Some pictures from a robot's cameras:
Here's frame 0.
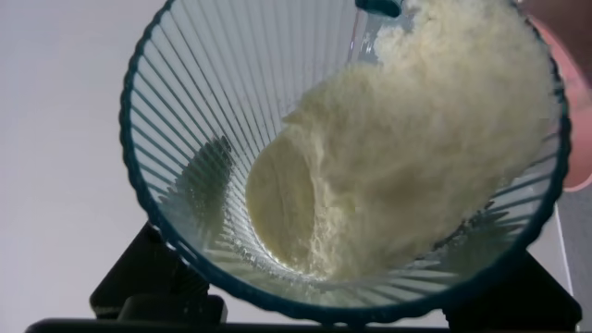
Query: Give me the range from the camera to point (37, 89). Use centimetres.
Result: 40.7 cm.
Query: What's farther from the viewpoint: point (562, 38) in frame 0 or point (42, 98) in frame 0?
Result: Point (42, 98) in frame 0.
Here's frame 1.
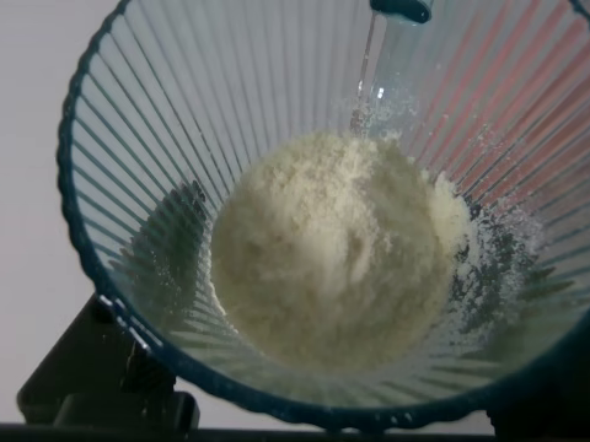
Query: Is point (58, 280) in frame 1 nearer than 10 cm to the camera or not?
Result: No.
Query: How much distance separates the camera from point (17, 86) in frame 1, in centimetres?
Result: 35.6 cm.
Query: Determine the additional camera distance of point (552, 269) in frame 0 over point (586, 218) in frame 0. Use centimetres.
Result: 10.0 cm.
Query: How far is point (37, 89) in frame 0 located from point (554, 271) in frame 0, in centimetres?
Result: 78.6 cm.
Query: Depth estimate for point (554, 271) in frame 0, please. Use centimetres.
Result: 44.0 cm.
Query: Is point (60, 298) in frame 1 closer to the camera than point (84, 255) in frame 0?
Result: Yes.
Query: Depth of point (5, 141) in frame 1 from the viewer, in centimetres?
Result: 35.1 cm.
